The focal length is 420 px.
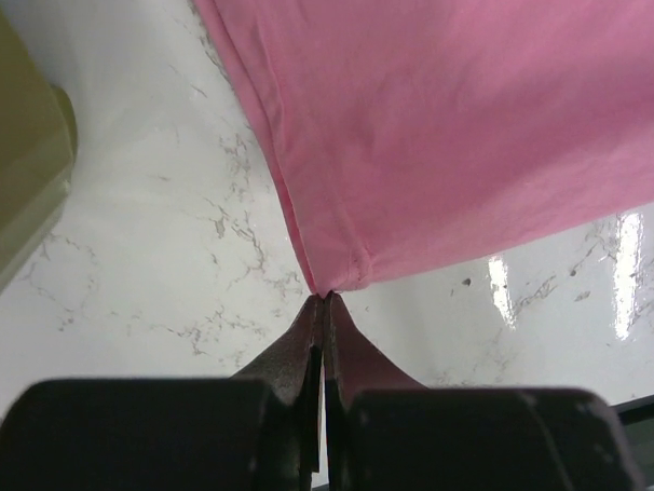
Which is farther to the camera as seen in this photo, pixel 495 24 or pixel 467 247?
pixel 467 247

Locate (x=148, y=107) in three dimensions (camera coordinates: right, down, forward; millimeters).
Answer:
(-85, -65, 200)

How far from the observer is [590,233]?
25.8 centimetres

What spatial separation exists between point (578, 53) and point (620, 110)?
0.127ft

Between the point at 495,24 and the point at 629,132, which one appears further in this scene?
the point at 629,132

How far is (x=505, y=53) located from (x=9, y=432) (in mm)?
220

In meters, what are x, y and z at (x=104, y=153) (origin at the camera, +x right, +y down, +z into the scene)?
(-0.111, -0.046, 0.210)

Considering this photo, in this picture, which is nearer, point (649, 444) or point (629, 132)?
point (629, 132)

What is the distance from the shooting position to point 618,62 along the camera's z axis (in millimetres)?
202

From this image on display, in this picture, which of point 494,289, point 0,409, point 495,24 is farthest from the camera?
point 0,409

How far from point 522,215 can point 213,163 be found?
0.559 feet

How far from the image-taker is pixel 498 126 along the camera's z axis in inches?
8.27

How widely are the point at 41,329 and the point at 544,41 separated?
0.33 m

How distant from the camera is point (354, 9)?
7.12 inches

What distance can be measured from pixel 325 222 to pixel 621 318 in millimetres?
235

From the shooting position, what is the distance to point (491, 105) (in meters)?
0.20

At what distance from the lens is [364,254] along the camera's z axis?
232 millimetres

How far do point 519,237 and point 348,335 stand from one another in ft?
0.60

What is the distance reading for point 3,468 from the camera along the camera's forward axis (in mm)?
30

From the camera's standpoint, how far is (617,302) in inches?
11.47

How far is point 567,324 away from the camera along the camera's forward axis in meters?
0.30

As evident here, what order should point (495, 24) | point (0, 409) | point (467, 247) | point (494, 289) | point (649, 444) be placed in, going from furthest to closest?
point (649, 444)
point (0, 409)
point (494, 289)
point (467, 247)
point (495, 24)

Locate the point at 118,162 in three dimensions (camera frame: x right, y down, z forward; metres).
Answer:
(-0.106, -0.042, 0.213)
